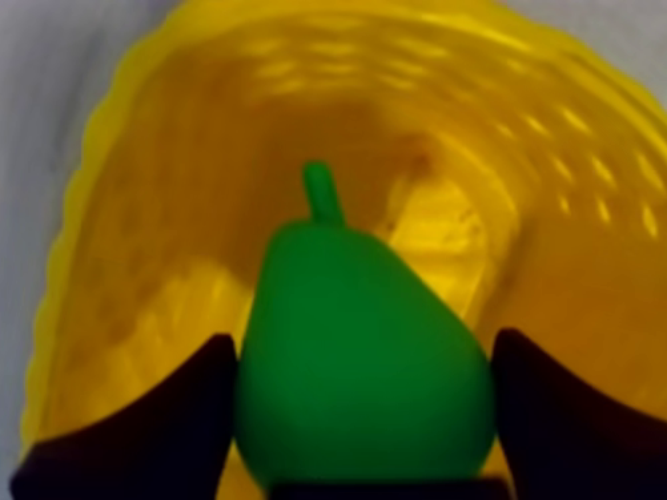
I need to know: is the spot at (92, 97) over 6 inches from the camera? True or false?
true
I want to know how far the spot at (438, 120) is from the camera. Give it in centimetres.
approx. 18.5 centimetres
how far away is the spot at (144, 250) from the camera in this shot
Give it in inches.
approx. 6.2 inches
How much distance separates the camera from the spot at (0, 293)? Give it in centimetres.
approx. 21.8 centimetres
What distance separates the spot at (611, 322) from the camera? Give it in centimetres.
approx. 16.4 centimetres
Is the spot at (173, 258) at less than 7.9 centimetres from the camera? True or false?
false
